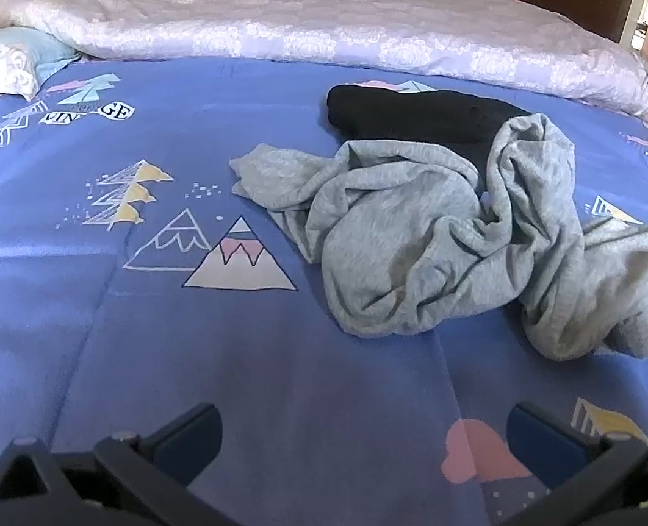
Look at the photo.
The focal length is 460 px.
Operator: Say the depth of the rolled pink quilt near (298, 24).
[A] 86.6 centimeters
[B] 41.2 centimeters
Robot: A
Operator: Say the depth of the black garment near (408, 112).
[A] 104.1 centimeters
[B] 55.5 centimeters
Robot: B
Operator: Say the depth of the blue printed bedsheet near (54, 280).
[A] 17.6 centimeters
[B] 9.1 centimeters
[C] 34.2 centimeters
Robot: C
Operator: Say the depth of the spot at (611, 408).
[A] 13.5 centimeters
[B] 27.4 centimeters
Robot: B
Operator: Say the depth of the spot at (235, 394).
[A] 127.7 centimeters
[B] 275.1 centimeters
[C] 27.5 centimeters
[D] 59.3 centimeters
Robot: C
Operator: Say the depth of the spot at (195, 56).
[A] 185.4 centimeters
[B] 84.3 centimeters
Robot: B
